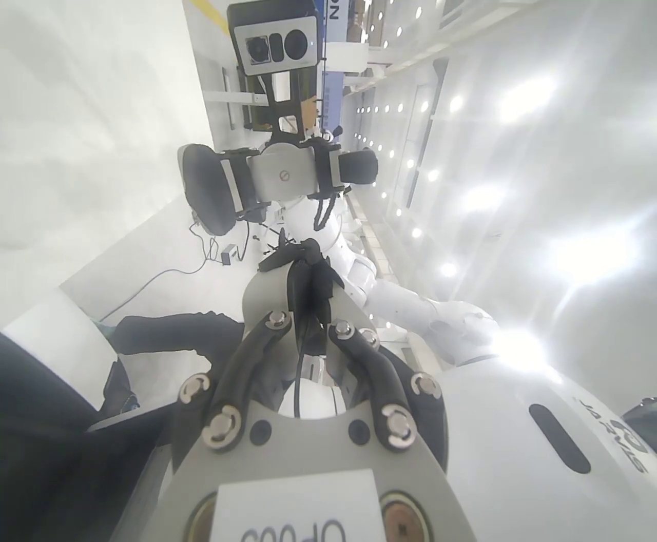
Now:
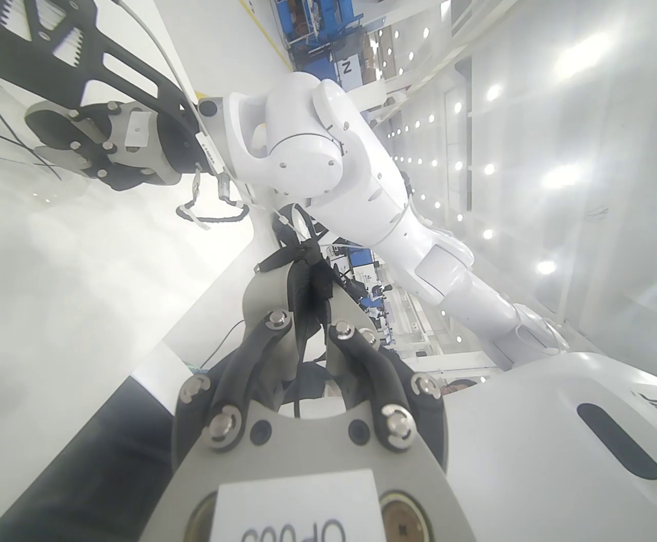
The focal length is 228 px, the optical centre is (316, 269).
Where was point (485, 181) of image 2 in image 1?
[426, 186]
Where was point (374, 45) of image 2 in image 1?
[368, 1]
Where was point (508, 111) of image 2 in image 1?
[462, 127]
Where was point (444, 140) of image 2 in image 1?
[405, 134]
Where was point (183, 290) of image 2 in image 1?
[105, 218]
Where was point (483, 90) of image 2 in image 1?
[448, 97]
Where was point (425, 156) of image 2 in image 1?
[386, 144]
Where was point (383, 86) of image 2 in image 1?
[366, 53]
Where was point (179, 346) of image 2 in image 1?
[72, 290]
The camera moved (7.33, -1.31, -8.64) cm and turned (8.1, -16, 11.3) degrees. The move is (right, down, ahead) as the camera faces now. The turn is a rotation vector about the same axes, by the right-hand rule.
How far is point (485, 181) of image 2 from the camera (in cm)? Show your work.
In image 1: (426, 186)
Lens distortion: small
Corrected for the turn = (426, 186) rotated by (-8.1, 16, -11.3) degrees = (490, 180)
Shift in x = 490 - 485 = 5 px, too small to triangulate
Depth by eye ≈ 486.0 cm
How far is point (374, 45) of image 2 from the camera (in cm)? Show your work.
In image 1: (368, 1)
Lens distortion: small
Corrected for the turn = (368, 1) rotated by (-8.1, 16, -11.3) degrees = (379, 43)
Shift in x = 379 - 374 = 5 px, too small to triangulate
Depth by eye ≈ 534.3 cm
